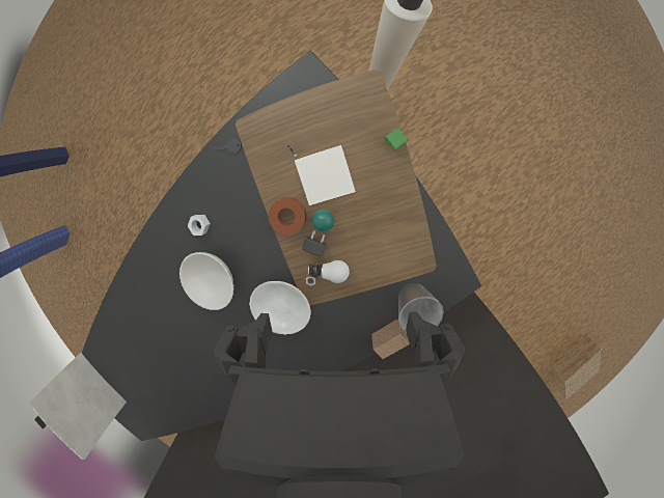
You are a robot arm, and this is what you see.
How far back from the lens is the cup at [420, 305]? -> ~506 mm.
Could you work out the distance between the plug at [314, 245] and the cup at [420, 305]? -> ~251 mm.
Please report the distance between the lens and the plug at [314, 245]. -> ~463 mm.
